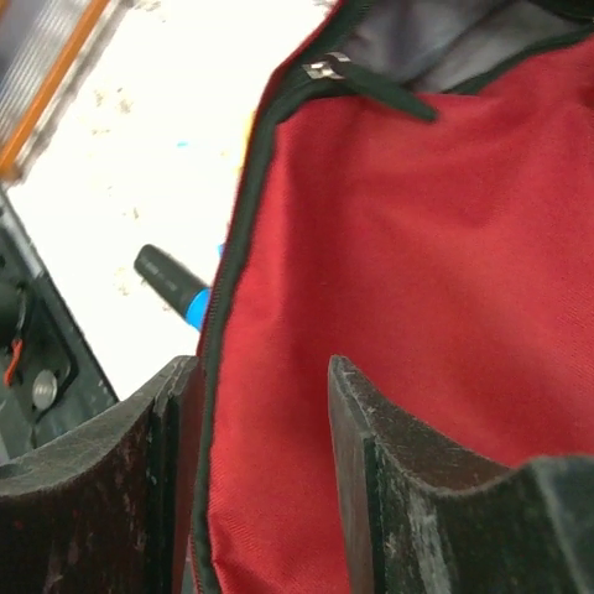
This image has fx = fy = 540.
Q1. With 30mm more along my pointing direction, would I still be short of the bag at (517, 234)? True or false?
A1. True.

Q2. Lateral offset, tool tip to the bag?
A2. The left/right gap between the gripper fingers and the bag measures 94mm right.

